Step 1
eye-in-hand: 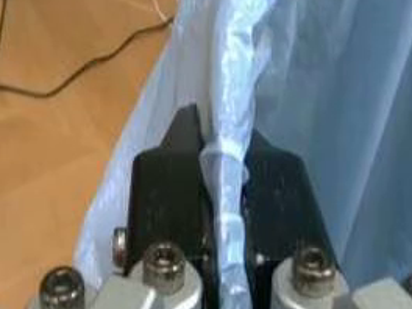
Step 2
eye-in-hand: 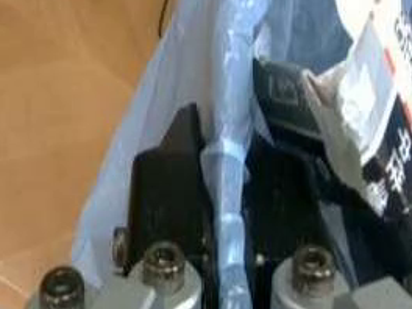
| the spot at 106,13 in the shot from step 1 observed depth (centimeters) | 126.3 |
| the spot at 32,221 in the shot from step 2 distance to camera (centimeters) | 85.5 |
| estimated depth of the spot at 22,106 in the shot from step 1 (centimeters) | 104.6 |
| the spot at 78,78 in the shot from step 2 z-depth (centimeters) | 100.0 |
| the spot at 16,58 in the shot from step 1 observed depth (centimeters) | 110.4 |
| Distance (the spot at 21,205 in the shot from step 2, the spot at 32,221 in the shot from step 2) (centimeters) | 2.8 |
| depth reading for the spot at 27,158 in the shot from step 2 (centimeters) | 89.2 |
